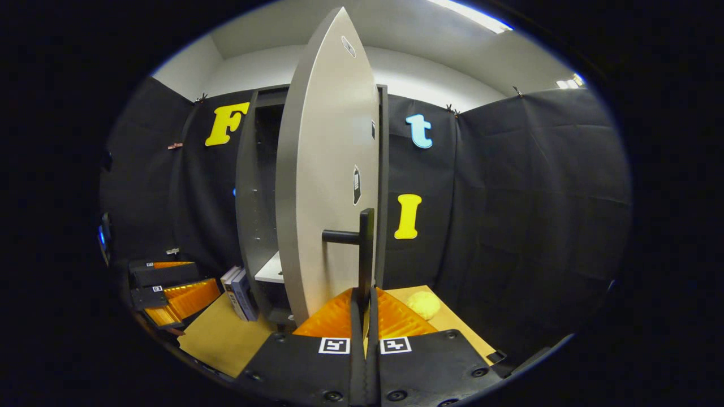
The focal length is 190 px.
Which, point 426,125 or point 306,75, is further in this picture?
point 426,125

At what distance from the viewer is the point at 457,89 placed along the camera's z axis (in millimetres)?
1237

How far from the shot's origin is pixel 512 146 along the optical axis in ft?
2.35

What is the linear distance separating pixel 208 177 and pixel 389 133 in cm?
109.4

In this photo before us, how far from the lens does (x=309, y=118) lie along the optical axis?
0.337ft

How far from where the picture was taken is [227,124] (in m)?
0.69

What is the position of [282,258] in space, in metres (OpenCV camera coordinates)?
(-0.052, 0.036, 0.103)

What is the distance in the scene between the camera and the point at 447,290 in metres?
1.15

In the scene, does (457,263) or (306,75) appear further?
(457,263)

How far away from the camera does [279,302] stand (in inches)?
21.36

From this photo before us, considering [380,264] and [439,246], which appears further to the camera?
[439,246]

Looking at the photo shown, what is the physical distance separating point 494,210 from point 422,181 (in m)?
0.50

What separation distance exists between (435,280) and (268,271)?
1.22 metres

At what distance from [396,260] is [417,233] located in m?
0.24

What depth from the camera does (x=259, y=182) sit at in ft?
1.68

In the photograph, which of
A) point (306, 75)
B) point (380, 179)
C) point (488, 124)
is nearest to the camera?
point (306, 75)

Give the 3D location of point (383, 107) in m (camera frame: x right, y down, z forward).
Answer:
(0.051, -0.304, 0.418)

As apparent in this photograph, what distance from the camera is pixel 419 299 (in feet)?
2.15

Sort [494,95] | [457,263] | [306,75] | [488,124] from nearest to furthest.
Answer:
[306,75] < [488,124] < [457,263] < [494,95]

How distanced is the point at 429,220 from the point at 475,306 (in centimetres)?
77.4

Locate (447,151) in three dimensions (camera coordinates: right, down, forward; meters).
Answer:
(0.584, -0.444, 1.124)

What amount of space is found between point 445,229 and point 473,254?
28.9cm

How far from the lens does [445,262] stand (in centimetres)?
120.0
